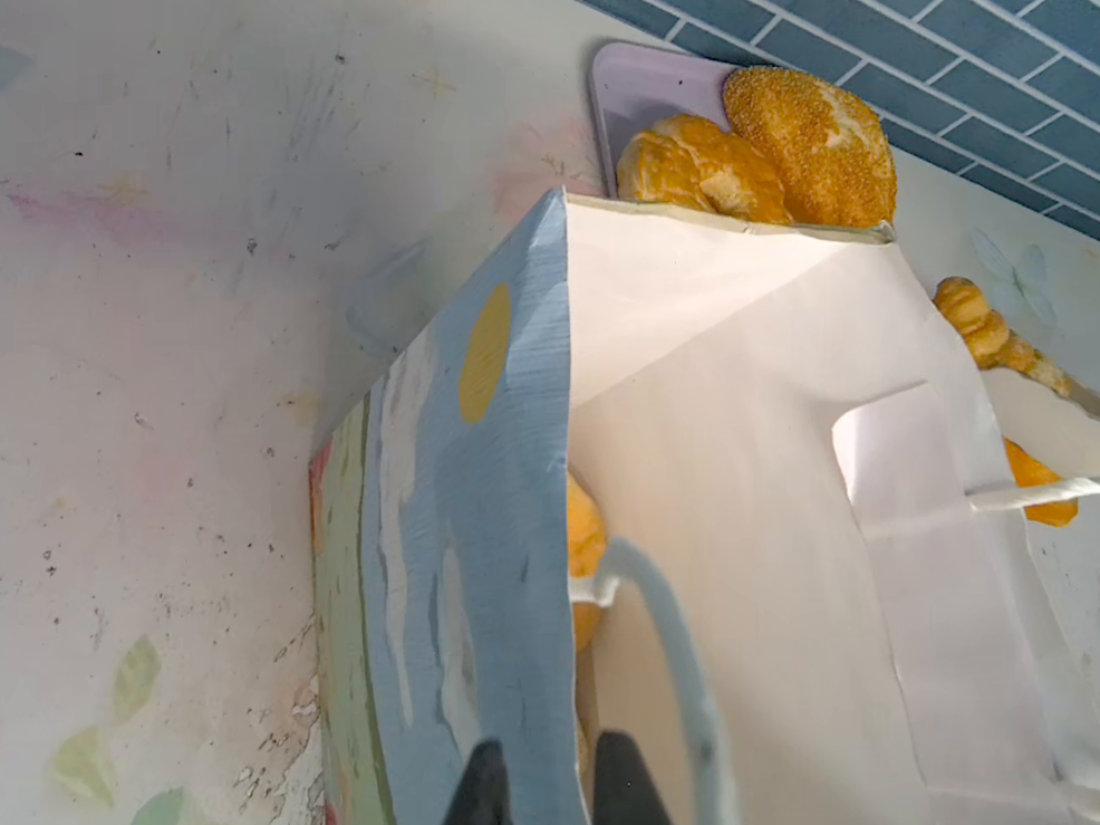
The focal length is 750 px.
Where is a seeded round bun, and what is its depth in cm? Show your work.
Location: (811, 125)
Endpoints: (777, 169), (869, 107)
Size in the image = sqrt((869 - 777)^2 + (169 - 107)^2) = 111 px
Real size: about 8.4 cm
Distance = focal length * real size / size in the image = 750 * 8.4 / 111 = 56.8 cm
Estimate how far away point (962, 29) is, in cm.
58.4
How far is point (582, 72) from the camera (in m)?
0.544
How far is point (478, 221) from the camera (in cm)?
46.4
